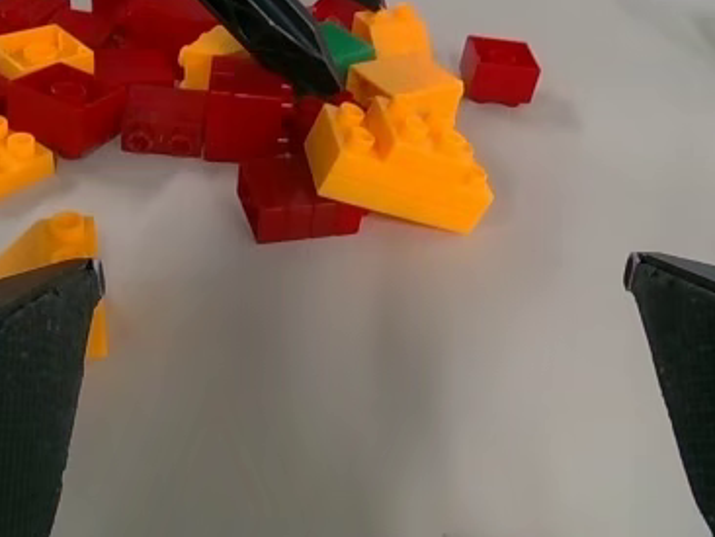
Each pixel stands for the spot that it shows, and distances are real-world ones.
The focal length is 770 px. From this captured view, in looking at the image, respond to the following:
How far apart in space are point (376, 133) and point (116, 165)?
0.10 meters

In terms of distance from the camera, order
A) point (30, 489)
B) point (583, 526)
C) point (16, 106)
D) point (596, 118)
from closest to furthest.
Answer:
point (30, 489) → point (583, 526) → point (16, 106) → point (596, 118)

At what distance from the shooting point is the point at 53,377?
8.5cm

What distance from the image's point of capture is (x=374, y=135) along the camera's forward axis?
0.27m

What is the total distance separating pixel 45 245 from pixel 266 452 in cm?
8.2

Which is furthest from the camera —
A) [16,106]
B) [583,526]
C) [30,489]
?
[16,106]

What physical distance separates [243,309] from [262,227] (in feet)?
0.11

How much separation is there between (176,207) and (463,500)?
0.468ft

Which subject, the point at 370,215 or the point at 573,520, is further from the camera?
the point at 370,215

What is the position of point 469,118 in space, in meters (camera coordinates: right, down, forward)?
(0.051, -0.069, 0.354)

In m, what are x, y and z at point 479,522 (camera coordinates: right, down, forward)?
(0.030, 0.063, 0.194)

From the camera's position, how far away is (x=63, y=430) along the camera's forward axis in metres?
0.09

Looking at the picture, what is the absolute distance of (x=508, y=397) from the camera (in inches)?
8.97

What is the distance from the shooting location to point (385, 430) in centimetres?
21.2

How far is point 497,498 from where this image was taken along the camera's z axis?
200 millimetres

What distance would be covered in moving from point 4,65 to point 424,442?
0.21 meters

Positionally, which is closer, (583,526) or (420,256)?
(583,526)

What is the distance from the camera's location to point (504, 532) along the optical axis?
0.19 meters

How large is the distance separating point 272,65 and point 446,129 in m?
0.07

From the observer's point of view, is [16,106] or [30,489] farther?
[16,106]

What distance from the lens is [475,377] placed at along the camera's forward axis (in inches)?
9.12

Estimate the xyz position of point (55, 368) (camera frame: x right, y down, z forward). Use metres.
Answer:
(-0.034, 0.011, 0.085)

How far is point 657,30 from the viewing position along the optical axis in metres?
0.47
